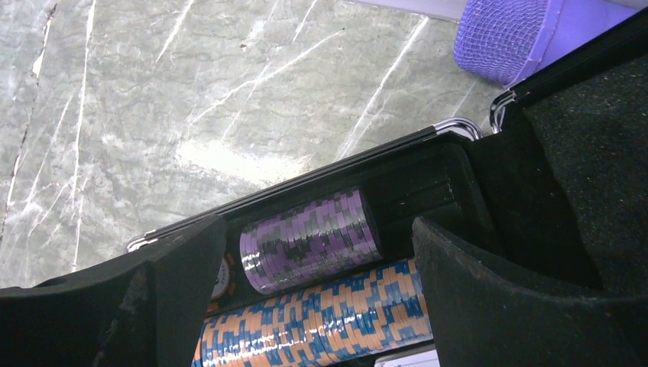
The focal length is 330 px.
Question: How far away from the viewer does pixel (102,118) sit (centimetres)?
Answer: 24.1cm

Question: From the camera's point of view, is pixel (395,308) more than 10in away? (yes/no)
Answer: No

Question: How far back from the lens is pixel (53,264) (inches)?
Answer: 9.9in

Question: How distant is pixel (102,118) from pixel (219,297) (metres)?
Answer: 0.161m

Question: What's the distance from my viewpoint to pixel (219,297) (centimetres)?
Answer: 19.1cm

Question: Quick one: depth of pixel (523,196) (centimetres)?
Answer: 14.2cm

